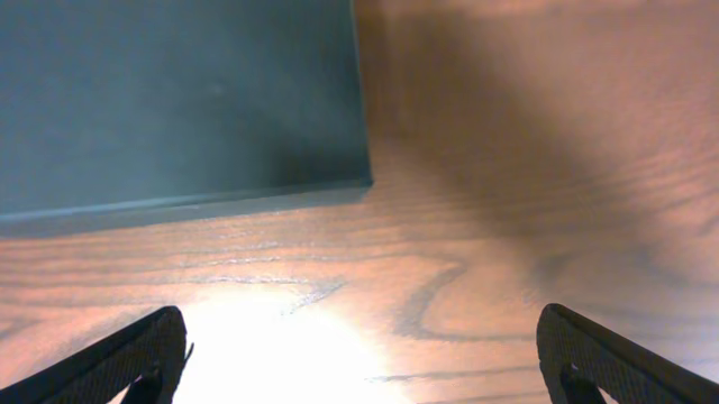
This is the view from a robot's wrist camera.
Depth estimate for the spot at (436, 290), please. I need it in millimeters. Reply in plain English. In this image, the depth of the spot at (436, 290) is roughly 244 millimetres.
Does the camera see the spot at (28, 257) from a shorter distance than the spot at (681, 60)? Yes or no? Yes
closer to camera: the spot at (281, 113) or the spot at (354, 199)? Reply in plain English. Between the spot at (354, 199) and the spot at (281, 113), the nearer to the camera turns out to be the spot at (281, 113).
